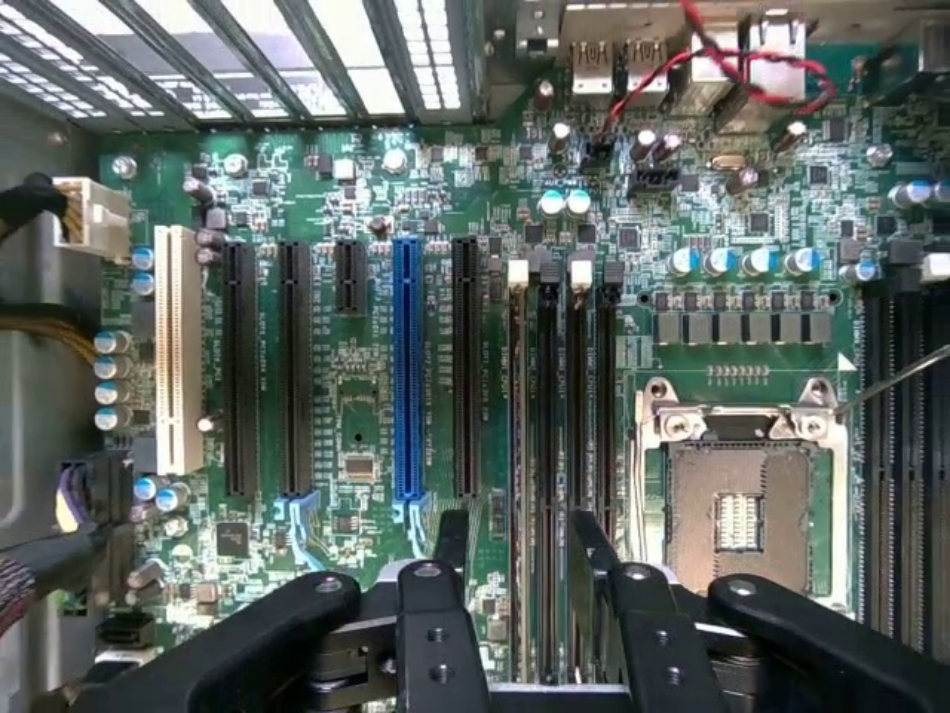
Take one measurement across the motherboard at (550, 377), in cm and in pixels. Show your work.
Real span ≈ 27.4 cm
Endpoints: (98, 424), (863, 345)
Span in the image = √((863 − 98)² + (424 − 345)²) = 769 px
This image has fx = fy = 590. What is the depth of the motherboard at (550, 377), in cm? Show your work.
Distance from the camera = focal length × real span ÷ span in the image = 590 × 27.4 ÷ 769 = 21.0 cm
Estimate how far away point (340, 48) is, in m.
0.16
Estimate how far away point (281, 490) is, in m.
0.20
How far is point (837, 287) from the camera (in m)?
0.21
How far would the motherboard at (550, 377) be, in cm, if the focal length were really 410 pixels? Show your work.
Distance from the camera = focal length × real span ÷ span in the image = 410 × 27.4 ÷ 769 = 14.6 cm
